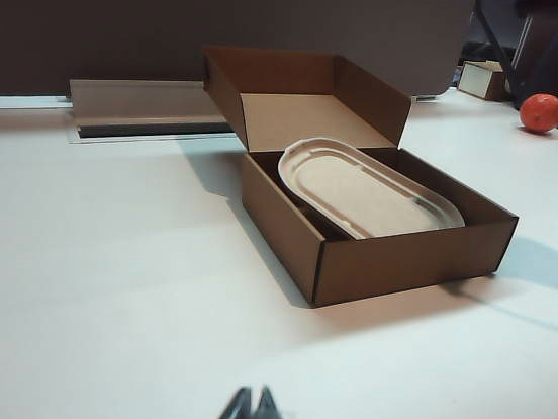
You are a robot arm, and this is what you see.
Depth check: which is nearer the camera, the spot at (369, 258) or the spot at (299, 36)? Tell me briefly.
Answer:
The closer one is the spot at (369, 258).
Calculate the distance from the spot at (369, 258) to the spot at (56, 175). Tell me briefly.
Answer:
Looks like 37.4 cm.
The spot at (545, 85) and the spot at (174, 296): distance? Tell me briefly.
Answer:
Around 101.1 cm.
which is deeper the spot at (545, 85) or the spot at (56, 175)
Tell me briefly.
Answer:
The spot at (545, 85).
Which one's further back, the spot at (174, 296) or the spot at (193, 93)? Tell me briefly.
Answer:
The more distant is the spot at (193, 93).
